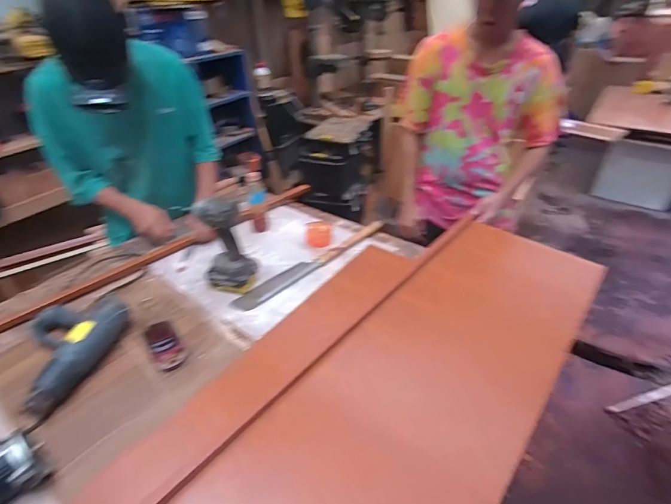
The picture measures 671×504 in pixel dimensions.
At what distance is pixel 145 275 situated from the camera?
0.986 m

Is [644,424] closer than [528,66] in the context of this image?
No

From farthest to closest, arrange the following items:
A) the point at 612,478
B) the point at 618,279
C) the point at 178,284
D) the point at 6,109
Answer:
the point at 618,279
the point at 6,109
the point at 612,478
the point at 178,284

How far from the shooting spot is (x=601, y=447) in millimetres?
1448

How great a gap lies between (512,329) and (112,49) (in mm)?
1120

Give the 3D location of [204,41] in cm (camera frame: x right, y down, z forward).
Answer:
(-74.0, -119.4, 205.3)

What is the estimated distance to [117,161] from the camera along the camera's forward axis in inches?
43.43

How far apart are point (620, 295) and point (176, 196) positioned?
2440 mm

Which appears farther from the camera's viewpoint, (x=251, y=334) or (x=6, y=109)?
(x=6, y=109)

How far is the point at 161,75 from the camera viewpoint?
42.07 inches

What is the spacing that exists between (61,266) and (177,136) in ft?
3.855

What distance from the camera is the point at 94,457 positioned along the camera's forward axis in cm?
61.5

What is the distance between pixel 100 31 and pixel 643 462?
7.314 feet

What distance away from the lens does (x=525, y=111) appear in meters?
1.164

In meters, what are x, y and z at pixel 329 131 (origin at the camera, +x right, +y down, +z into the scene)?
(-0.038, -0.812, 2.453)

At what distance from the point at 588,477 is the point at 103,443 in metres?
1.616

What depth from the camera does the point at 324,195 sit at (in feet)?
8.811

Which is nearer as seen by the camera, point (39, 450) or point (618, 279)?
point (39, 450)

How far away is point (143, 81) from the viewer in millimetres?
1056

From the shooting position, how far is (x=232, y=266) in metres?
0.886

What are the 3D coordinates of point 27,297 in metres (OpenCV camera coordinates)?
(-0.858, 0.126, 1.011)

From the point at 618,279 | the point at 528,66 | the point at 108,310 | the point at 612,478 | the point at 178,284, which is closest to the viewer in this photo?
the point at 108,310

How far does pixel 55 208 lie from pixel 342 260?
1602 mm
